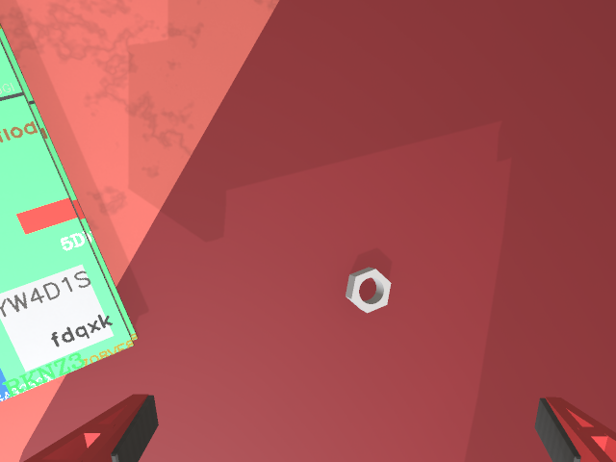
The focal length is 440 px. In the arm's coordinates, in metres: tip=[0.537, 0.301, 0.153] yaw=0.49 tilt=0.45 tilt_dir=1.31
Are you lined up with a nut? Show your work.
Nut: at (378, 295)
Spot straight below the gripper: (297, 346)
Error right in the picture ~ 0.035 m
Error up in the picture ~ 0.020 m
Picture right, in the arm's axes = (cos(yaw), sin(yaw)) = (cos(0.49), sin(0.49)) = (0.882, 0.471)
Picture up, in the arm's axes = (-sin(yaw), cos(yaw)) = (-0.471, 0.882)
Move = error right * picture right + error up * picture up = 0.035 * (0.882, 0.471) + 0.020 * (-0.471, 0.882) = (0.021, 0.034) m
Goal = tip + move = (0.537, 0.301) + (0.021, 0.034) = (0.558, 0.335) m
Length of the move = sqrt(0.021**2 + 0.034**2) = 0.040 m
Lined up (within 0.02 m)? 0.040 >= 0.02, so no
